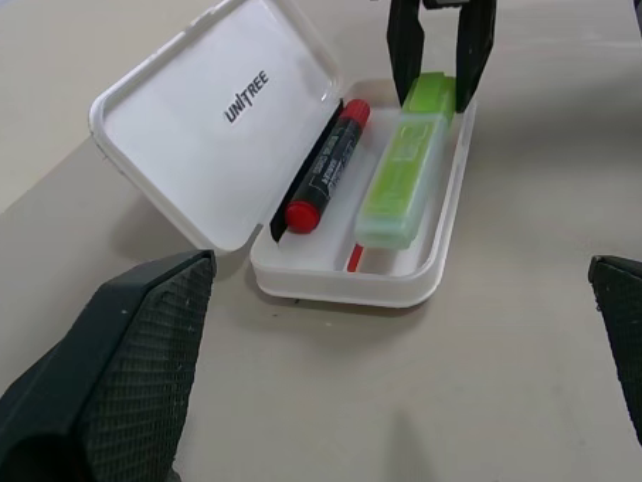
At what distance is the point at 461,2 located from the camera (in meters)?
0.280

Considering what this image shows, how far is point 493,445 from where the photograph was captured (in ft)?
0.627

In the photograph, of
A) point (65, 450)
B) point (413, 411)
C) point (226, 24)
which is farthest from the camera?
point (226, 24)

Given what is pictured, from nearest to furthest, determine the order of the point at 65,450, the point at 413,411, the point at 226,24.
the point at 65,450, the point at 413,411, the point at 226,24

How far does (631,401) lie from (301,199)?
0.669 feet

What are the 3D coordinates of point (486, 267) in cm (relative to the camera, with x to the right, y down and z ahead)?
(7.6, 1.2, 25.0)

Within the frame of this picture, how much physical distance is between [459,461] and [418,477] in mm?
15

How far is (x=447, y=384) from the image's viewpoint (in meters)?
0.212

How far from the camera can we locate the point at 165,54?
0.264 meters

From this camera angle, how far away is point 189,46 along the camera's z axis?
28.2 centimetres

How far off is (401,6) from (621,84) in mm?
170

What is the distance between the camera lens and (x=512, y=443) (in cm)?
19.0

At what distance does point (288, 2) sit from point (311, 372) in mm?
233

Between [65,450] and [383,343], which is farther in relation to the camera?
[383,343]

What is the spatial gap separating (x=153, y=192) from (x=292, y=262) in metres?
0.069

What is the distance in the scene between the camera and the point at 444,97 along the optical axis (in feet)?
0.927

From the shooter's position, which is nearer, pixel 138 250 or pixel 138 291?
pixel 138 291

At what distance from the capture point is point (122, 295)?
78 mm

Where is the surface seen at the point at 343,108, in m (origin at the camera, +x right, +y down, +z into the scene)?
(0.015, -0.085, 0.358)

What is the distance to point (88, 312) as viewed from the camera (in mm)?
76

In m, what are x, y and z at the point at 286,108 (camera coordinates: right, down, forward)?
(-0.020, -0.078, 0.329)

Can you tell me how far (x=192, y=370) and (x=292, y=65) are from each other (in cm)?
28.2
